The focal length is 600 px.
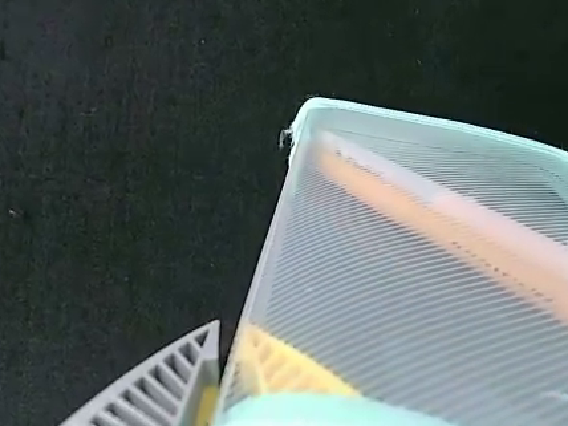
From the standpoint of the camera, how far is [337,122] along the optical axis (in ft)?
0.842

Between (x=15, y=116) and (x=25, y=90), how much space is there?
12 mm

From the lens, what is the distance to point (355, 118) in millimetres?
258

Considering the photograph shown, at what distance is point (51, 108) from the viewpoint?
0.254m

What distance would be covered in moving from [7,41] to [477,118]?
203 millimetres

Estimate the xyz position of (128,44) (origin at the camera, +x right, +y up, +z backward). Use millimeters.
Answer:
(-66, 71, -258)

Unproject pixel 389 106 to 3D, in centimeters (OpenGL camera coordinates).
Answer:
(4.5, 4.6, -26.5)

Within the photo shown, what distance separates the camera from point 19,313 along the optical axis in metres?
0.248

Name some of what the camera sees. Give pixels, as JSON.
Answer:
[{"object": "pouch", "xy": [471, 293]}, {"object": "orange pencil", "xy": [471, 246]}]

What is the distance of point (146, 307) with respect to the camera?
0.252 metres

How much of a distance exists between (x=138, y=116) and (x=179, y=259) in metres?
0.063

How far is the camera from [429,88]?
0.267 metres

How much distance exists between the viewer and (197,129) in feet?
0.847

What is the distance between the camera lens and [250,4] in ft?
0.863

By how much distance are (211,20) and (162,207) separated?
8.2 cm
